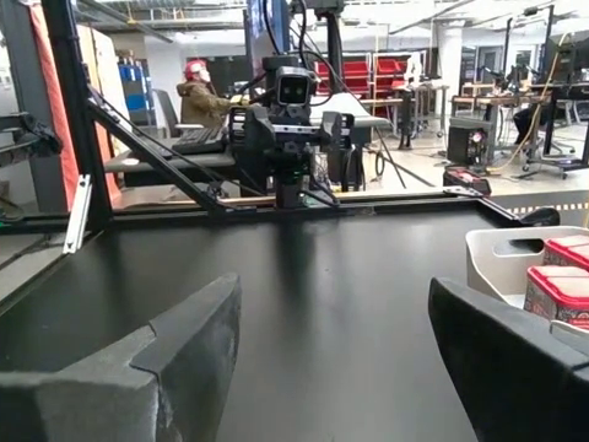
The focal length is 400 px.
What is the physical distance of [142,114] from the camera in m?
4.009

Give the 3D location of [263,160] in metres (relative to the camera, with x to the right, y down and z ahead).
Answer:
(-0.058, -0.113, 0.748)

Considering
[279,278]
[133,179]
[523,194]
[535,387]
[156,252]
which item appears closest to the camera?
[535,387]

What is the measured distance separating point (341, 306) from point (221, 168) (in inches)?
27.36

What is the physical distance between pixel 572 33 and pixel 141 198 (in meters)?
4.480

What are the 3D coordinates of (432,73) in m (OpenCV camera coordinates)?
(1.551, -1.660, 4.475)

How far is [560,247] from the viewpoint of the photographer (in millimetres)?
387

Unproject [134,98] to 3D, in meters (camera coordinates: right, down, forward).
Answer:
(-1.595, -1.216, 3.973)

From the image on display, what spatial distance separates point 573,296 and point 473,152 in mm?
4176

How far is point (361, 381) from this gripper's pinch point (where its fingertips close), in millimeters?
268

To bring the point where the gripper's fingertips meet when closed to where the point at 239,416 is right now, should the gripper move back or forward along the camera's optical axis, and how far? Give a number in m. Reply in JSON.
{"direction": "forward", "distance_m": 0.204}

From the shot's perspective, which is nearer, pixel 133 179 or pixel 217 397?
pixel 217 397

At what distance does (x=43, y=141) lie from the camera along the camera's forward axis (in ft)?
3.416

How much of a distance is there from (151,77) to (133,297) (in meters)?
4.237

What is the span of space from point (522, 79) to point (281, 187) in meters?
4.423

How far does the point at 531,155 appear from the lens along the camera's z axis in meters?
4.118

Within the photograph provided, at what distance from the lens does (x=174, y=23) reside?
159.27 inches

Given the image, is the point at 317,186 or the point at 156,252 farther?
the point at 317,186

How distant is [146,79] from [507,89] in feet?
12.307

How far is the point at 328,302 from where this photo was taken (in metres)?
0.472

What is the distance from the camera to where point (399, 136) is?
4.532 m

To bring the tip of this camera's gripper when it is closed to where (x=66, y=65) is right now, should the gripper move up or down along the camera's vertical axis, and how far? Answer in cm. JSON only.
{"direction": "up", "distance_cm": 29.4}

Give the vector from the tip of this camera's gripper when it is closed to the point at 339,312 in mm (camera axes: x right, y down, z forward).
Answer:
(40, 84, 342)

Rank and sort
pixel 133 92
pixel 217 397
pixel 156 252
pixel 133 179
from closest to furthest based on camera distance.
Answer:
pixel 217 397 < pixel 156 252 < pixel 133 179 < pixel 133 92

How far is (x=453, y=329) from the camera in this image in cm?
9.2

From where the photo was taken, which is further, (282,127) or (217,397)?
(282,127)

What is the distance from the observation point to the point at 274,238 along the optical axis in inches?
26.91
